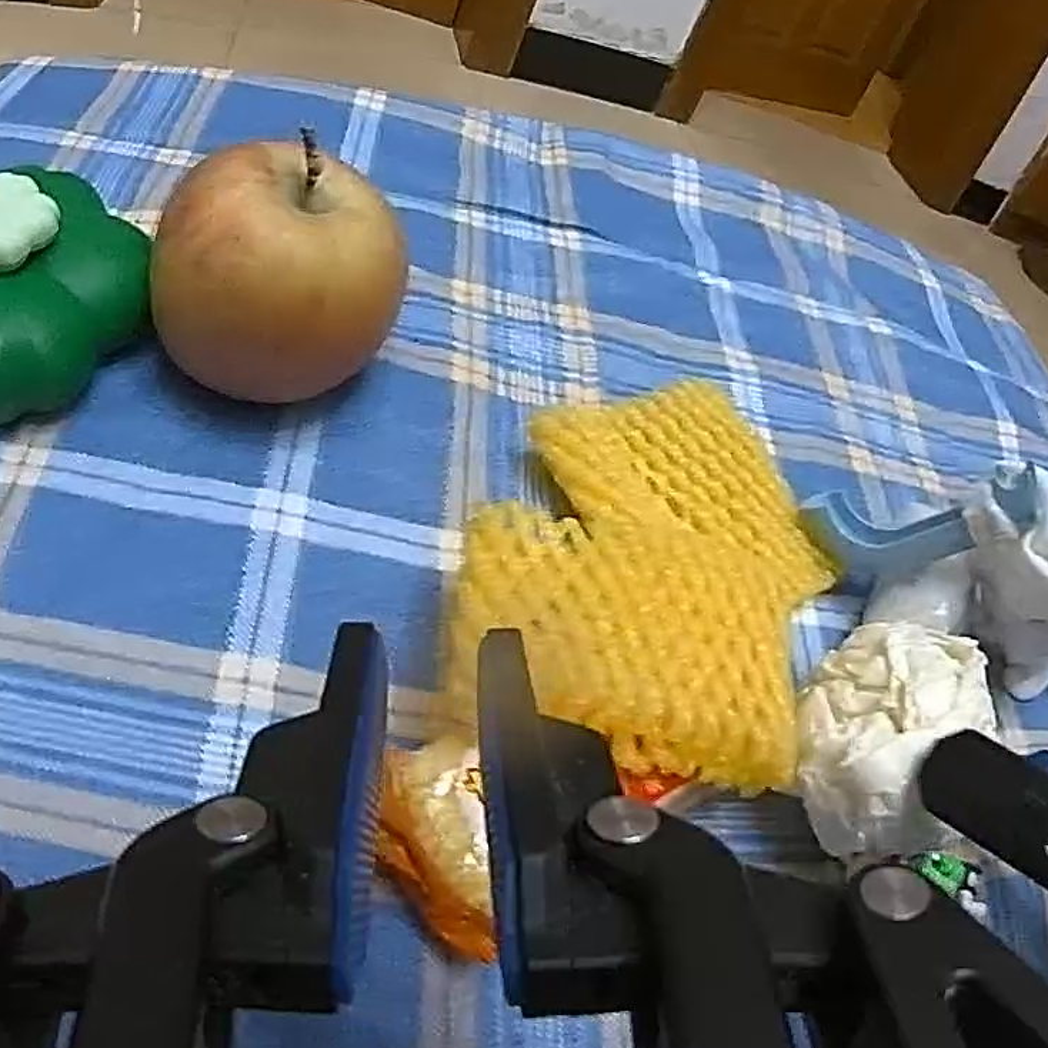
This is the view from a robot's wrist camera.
Compared with panning left, does panning the camera right carry more or less chance of the apple blocking the middle of the view?
less
Starting above the apple, does the gripper need to move right in the image to reach the white rag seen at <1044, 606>?
yes
If the left and right halves of the photo were swapped, would the white rag end up in the right half?
no
After rotating the image 180 degrees, would the apple be shown higher than the white rag?
no
Which way should the gripper drift, right or left, to steer clear of the green flower-shaped box seen at <6, 349>?
right
